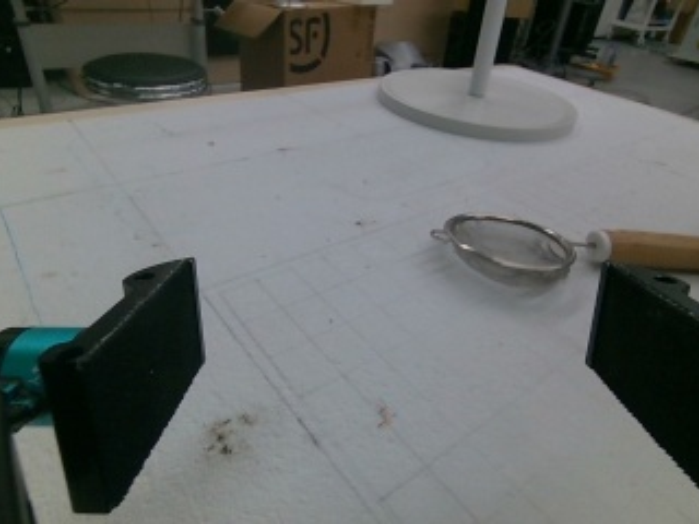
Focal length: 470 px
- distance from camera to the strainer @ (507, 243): 0.297 metres
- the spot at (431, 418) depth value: 0.177 metres
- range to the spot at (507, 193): 0.358 metres
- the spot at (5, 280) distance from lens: 0.220 metres
